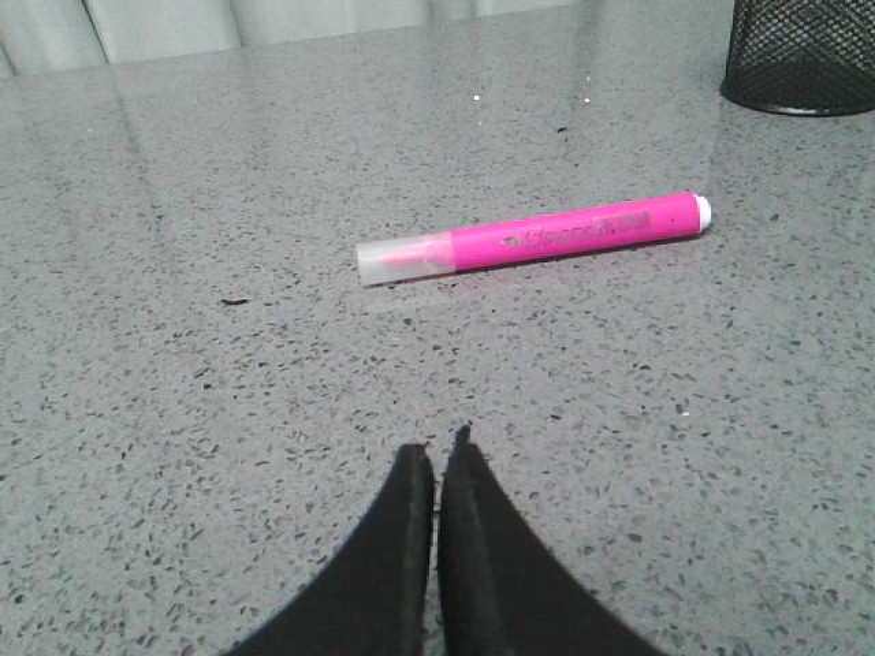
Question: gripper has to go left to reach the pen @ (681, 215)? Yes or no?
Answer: no

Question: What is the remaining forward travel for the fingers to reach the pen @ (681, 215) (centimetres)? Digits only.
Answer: 14.4

